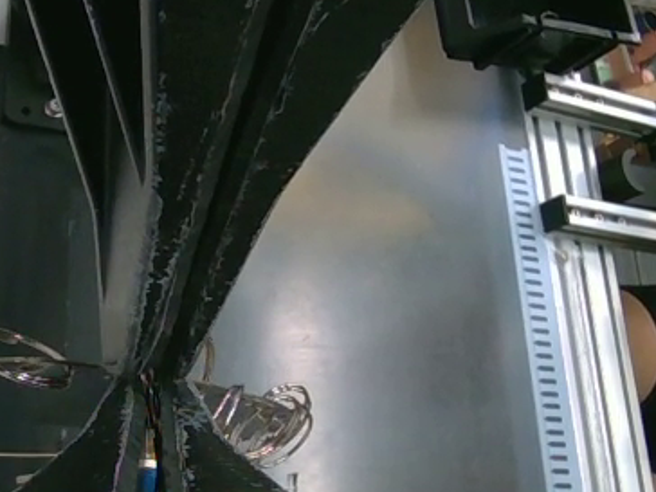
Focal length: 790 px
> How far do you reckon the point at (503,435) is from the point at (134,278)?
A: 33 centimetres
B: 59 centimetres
B
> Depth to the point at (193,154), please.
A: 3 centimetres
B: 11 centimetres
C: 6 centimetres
B
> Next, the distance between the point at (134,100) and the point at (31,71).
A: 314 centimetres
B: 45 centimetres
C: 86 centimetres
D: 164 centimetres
B
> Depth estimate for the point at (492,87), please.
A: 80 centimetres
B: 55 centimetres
A
